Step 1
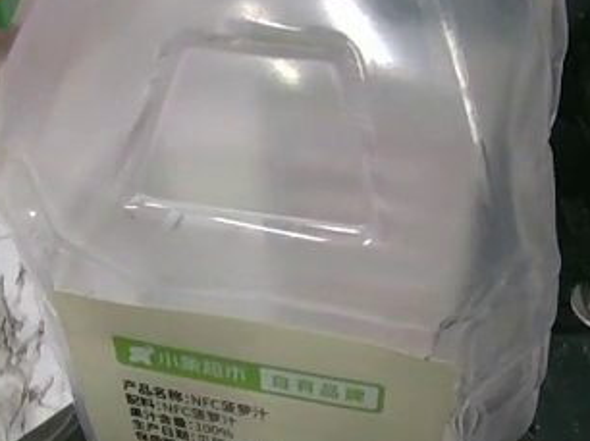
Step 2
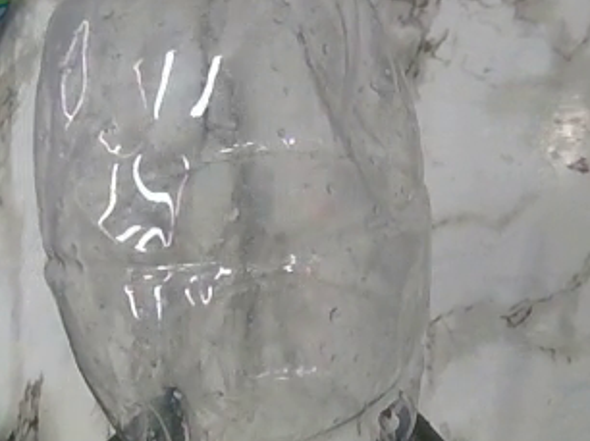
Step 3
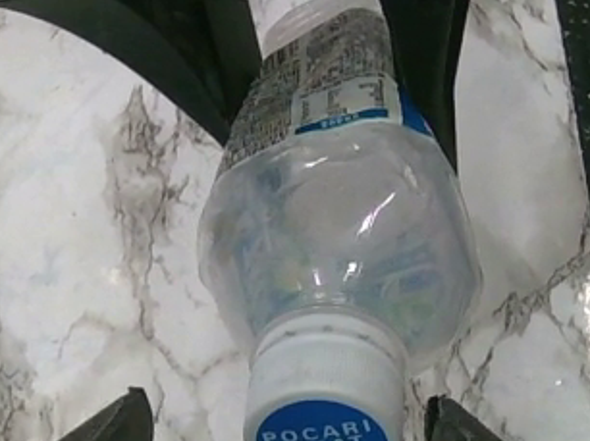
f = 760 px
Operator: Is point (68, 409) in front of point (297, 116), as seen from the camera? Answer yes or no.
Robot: no
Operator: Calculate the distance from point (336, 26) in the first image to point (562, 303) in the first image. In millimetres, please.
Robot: 319 millimeters
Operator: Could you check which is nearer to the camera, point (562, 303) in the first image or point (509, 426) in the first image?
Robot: point (509, 426) in the first image
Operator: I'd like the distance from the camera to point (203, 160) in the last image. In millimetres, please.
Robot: 370 millimeters
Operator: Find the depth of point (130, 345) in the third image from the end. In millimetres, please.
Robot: 95 millimeters
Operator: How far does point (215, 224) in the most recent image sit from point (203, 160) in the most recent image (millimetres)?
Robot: 196 millimeters
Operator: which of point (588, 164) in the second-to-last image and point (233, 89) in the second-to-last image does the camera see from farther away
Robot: point (588, 164) in the second-to-last image
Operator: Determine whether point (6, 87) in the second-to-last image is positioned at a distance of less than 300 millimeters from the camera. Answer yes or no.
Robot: no
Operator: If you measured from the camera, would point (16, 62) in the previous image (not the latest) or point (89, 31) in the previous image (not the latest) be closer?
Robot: point (89, 31) in the previous image (not the latest)
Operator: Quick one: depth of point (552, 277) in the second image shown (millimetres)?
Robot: 314 millimeters
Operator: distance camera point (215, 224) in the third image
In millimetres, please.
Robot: 178 millimeters
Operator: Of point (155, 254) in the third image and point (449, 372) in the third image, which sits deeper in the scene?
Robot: point (155, 254) in the third image
